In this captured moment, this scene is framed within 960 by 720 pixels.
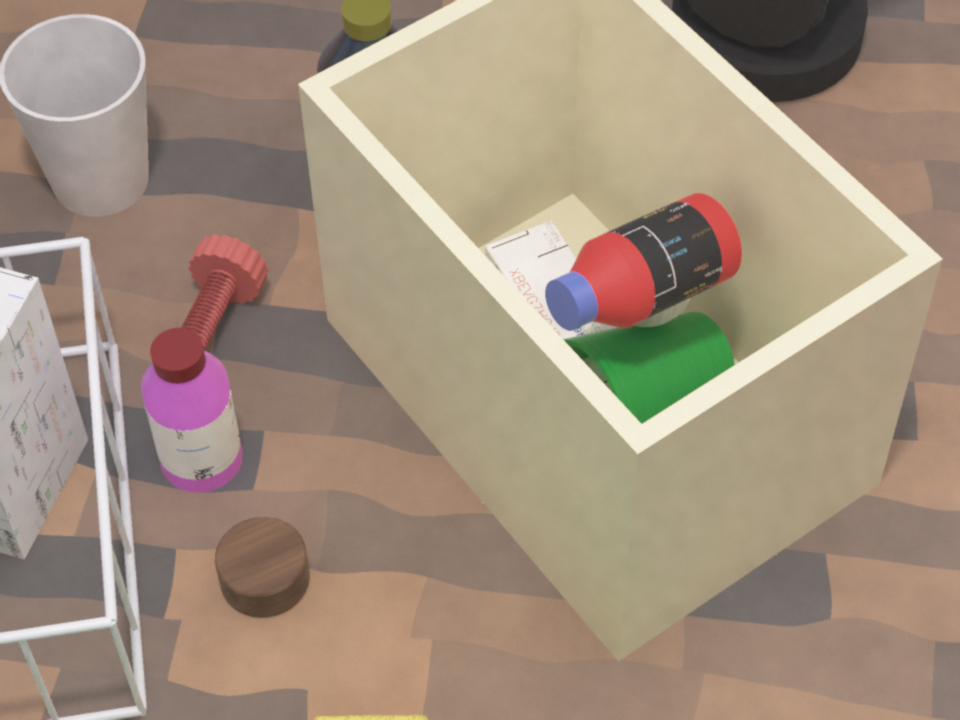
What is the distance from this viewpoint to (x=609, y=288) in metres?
1.117

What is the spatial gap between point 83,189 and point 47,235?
0.045 metres

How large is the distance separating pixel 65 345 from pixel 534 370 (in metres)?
0.386

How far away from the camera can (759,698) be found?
115.8 cm

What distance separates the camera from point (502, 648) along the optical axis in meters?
1.178

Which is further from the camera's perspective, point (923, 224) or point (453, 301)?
point (923, 224)

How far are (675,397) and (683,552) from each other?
4.72 inches

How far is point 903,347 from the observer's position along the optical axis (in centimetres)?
110.9

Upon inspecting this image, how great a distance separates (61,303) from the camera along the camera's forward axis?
1.324m

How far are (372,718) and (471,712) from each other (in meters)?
0.067

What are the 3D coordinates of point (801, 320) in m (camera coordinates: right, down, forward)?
(0.186, -0.023, 1.191)

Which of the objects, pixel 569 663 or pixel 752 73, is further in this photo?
pixel 752 73

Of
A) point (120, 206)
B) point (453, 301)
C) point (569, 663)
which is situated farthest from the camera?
point (120, 206)

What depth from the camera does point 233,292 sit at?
1.301 m

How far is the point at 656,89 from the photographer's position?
1.198 meters

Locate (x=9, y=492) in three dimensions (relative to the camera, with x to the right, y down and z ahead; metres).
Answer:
(-0.267, 0.075, 1.168)

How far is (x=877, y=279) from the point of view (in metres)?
1.051
